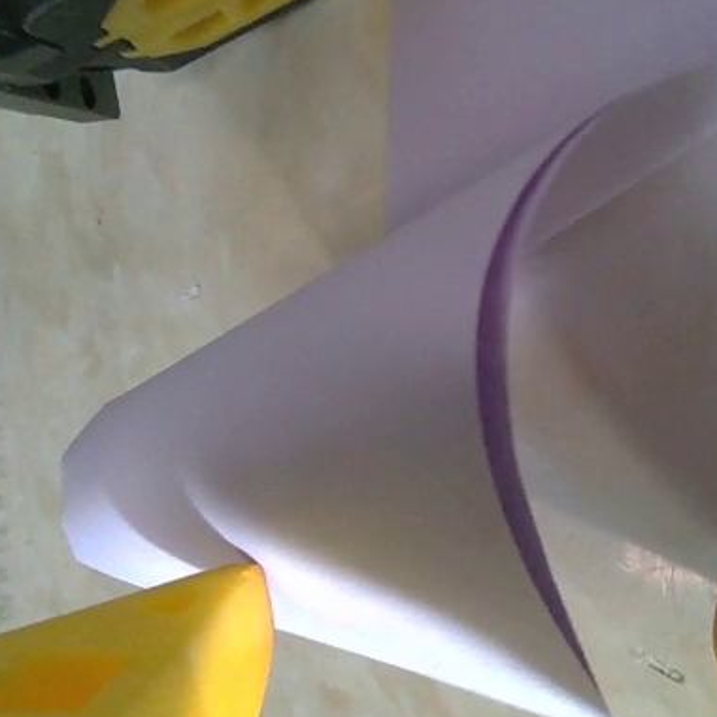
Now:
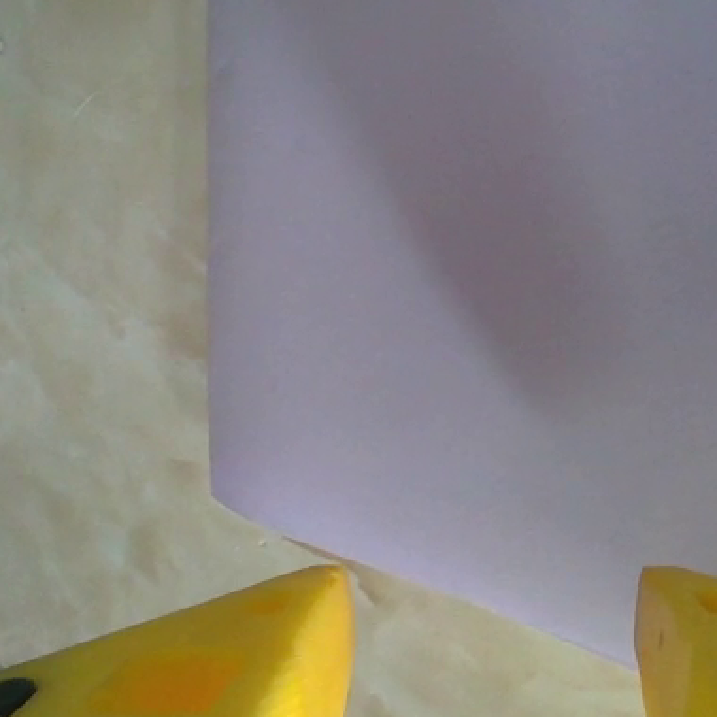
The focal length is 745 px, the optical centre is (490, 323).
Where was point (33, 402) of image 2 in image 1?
hidden
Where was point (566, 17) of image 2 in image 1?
[715, 340]
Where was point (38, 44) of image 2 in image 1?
[229, 294]
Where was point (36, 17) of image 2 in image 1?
[229, 272]
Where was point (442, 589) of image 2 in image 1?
out of view
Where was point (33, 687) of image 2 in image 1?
on the gripper
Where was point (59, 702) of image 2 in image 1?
on the gripper
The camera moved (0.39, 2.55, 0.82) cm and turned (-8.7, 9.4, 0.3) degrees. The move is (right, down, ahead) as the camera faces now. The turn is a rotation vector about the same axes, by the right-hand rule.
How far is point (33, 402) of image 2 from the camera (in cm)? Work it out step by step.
Match in image 1: hidden, so can't triangulate
Depth ≈ 18.3 cm
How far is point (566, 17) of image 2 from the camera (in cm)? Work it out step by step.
Match in image 1: (715, 340)
Lens distortion: small
Corrected for the turn = (715, 340) rotated by (8.7, -9.4, -0.3) degrees = (588, 227)
Parallax in y = 227 - 17 = 210 px
Pixels from centre = 227 - 323 = -96 px
Depth = (focal length * move down - pixels from centre * move ahead) / parallax = (745 * 2.55 - (-96) * 0.82) / 210 = (1899.75 - (-78.72)) / 210 = 1978.47 / 210 = 9.4 cm
